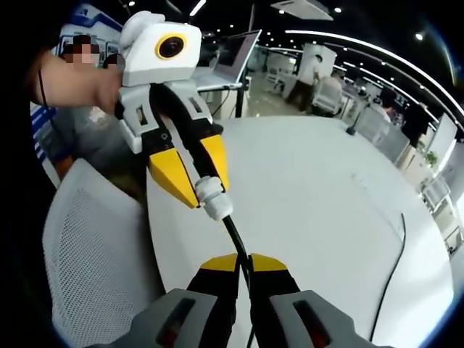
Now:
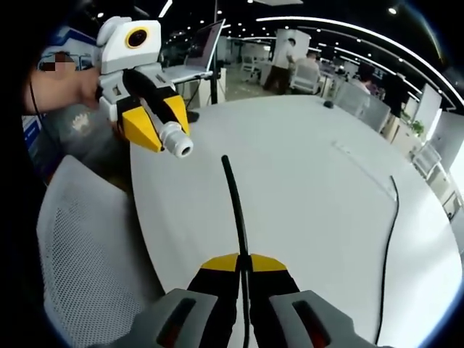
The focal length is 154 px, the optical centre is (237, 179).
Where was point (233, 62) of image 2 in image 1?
[258, 71]
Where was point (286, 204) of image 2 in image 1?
[300, 239]
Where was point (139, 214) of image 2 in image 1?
[153, 229]
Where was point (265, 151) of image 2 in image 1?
[286, 180]
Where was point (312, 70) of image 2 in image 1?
[336, 90]
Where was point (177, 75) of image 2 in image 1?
[205, 82]
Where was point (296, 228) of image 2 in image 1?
[306, 263]
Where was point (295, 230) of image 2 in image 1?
[304, 266]
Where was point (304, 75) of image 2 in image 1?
[327, 93]
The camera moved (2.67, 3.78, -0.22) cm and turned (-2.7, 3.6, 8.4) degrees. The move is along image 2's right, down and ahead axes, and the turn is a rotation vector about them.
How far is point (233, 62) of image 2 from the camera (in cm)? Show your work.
In image 1: (258, 71)
Lens distortion: too large to triangulate
Estimated depth ≈ 408.7 cm
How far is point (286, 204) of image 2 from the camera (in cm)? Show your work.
In image 1: (300, 239)
Lens distortion: too large to triangulate
Estimated depth ≈ 27.5 cm
